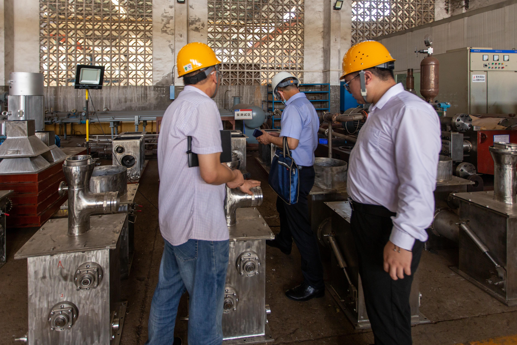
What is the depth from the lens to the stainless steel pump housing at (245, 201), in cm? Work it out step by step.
Edges: (228, 187), (228, 226)
Real size parallel to the image plane ≈ 22.5 cm
Apparent size = 226 − 187 = 39 px
Focal length ≈ 350 px
Depth = focal length × real size ÷ apparent size = 350 × 22.5 ÷ 39 = 201.9 cm
